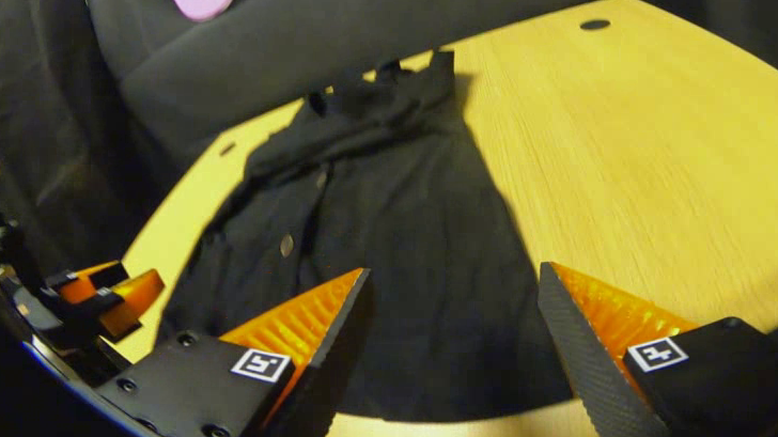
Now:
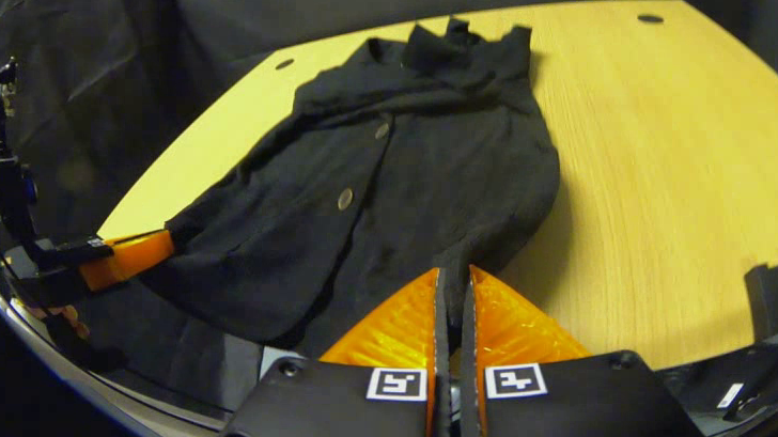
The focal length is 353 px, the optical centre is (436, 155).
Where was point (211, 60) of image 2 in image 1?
[164, 148]
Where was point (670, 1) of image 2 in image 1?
[615, 0]
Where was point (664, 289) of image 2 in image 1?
hidden
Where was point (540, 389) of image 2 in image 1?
on the gripper
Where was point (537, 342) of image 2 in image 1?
on the gripper
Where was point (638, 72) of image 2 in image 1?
[593, 90]
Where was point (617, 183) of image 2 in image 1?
[587, 249]
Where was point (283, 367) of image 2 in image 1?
on the gripper
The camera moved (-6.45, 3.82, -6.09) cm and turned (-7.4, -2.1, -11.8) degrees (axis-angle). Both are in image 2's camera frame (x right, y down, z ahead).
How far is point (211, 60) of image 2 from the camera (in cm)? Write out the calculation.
Same point in image 1: (164, 148)
Lens distortion: too large to triangulate
Depth by eye ≈ 106.1 cm
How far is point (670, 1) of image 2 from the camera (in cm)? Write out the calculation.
Same point in image 1: (615, 0)
Lens distortion: too large to triangulate
Depth by eye ≈ 64.3 cm
